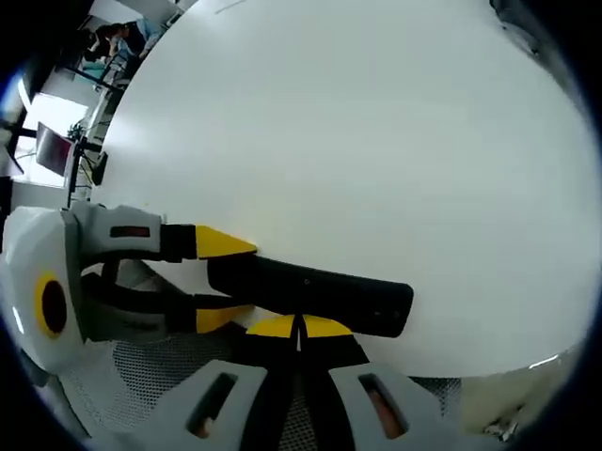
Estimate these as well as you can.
Tell me the distance from the camera to the spot at x=419, y=224. Use mm. -> 117
Depth of the spot at x=464, y=172 from the viewer? Use mm. -> 106
what depth is the spot at x=449, y=312 at
Use mm. -> 105
For this image, determine the depth of the spot at x=169, y=214. Use mm. -> 189
How far back from the lens is the spot at x=247, y=197? Use mm. -> 158
The spot at x=455, y=198 — depth? Use mm. -> 109
How far from the camera would you say the spot at x=308, y=184 is? Use mm. -> 143
What is the Euclidean distance between the spot at x=308, y=184 and the spot at x=464, y=172? Use mm. -> 122
